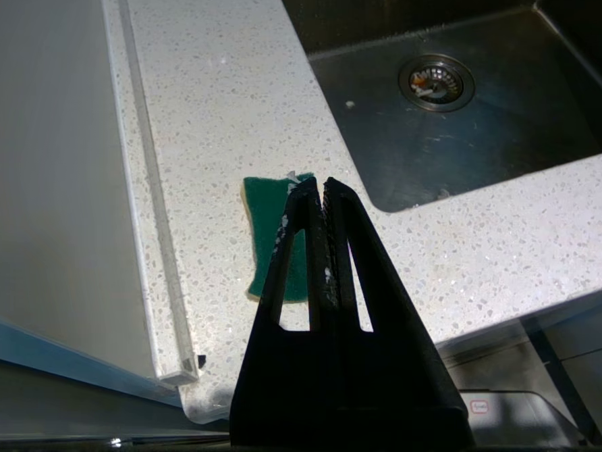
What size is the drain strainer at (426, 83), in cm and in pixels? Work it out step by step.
Physical size ≈ 11.6 cm
Opposite edges: (399, 83), (474, 83)
Size in pixels = 474 - 399 = 75 px
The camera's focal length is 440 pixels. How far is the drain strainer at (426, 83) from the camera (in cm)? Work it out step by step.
Depth = focal length * physical size / size in pixels = 440 * 11.6 / 75 = 68.1 cm
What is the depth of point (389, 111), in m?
0.663
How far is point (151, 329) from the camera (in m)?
0.275
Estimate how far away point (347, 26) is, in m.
0.678
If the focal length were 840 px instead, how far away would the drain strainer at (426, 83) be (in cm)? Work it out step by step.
Depth = focal length * physical size / size in pixels = 840 * 11.6 / 75 = 129.9 cm
